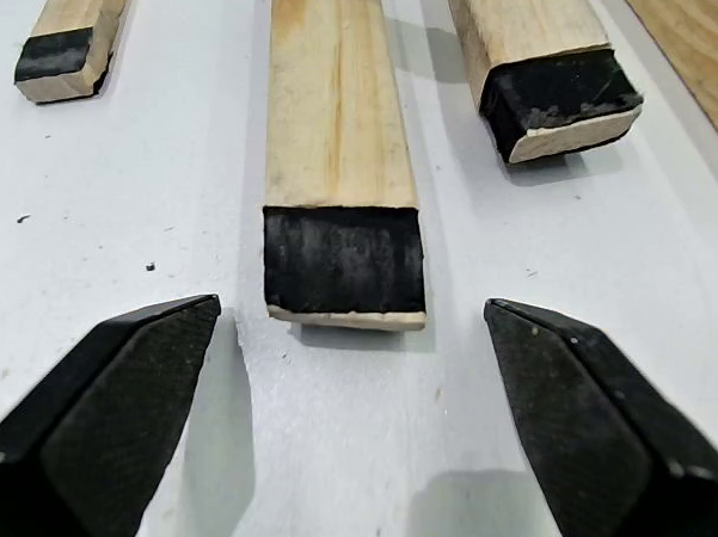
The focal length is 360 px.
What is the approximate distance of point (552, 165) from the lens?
0.115 meters

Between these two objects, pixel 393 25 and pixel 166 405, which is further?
pixel 393 25

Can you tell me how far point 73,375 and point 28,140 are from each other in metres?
0.116

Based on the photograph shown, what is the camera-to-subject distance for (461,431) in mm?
84

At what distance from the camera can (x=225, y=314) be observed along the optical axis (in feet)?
0.327

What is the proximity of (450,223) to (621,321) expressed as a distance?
0.170 feet

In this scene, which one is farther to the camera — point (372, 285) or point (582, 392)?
point (372, 285)

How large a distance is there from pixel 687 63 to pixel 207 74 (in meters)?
0.173

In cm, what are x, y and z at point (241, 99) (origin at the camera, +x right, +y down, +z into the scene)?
(-4.2, -6.0, 13.4)

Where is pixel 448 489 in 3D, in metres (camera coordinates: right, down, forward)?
(0.020, 0.050, 0.078)

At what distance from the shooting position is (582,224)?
10.7 cm

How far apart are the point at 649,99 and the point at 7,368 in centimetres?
21.4

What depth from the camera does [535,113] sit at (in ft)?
0.320

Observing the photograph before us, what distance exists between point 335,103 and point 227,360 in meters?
0.075

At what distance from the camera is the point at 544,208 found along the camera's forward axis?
0.360 ft

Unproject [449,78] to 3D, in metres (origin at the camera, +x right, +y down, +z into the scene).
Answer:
(0.033, -0.068, 0.134)

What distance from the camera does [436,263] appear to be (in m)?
0.103

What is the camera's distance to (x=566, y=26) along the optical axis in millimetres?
106

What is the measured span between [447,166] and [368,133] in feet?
0.108

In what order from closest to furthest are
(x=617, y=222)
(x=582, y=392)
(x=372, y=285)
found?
(x=582, y=392) < (x=372, y=285) < (x=617, y=222)

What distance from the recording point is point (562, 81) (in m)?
0.100

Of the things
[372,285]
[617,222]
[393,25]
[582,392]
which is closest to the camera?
[582,392]

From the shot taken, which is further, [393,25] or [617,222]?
[393,25]
